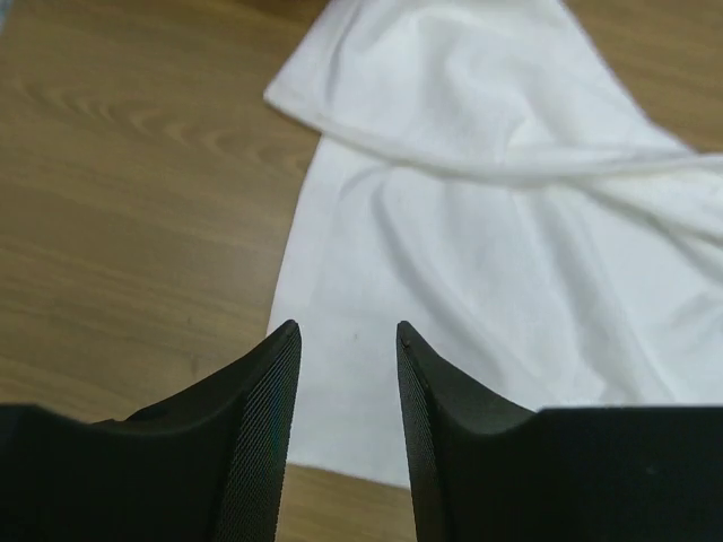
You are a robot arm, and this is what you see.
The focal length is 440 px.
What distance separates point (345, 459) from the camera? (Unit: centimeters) It's roughly 25.2cm from the lens.
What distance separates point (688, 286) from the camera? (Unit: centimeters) It's roughly 26.5cm from the lens.
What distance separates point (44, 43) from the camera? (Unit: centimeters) It's roughly 26.2cm from the lens.
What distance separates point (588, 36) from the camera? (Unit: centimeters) It's roughly 27.4cm from the lens.
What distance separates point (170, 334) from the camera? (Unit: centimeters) It's roughly 25.3cm from the lens.
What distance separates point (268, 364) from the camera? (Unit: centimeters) It's roughly 10.5cm from the lens.
